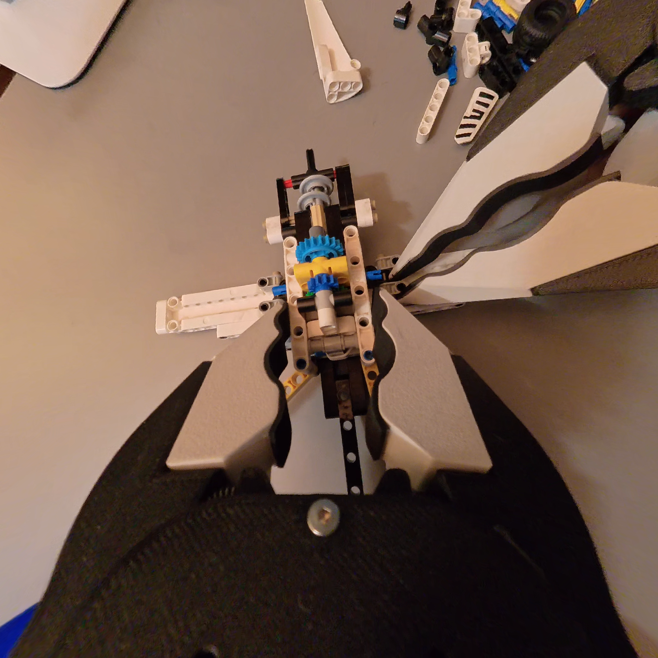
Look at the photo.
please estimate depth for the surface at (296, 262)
5.6 inches
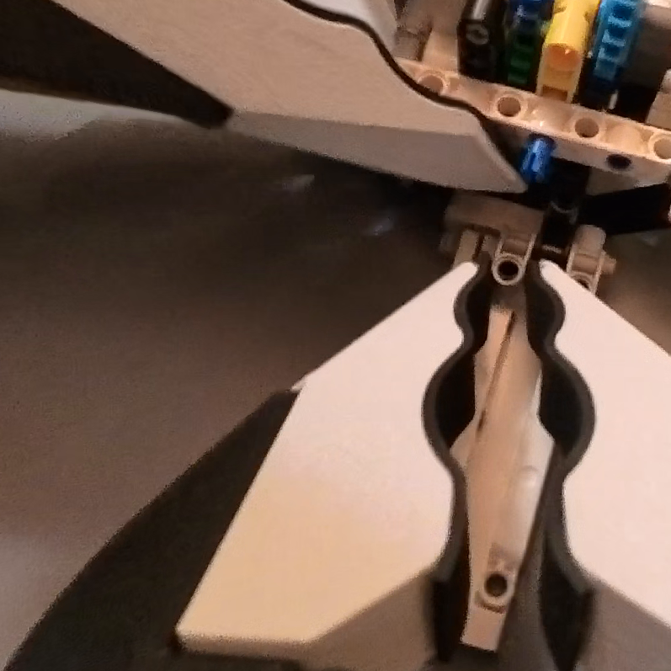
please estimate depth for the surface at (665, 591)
2.5 inches
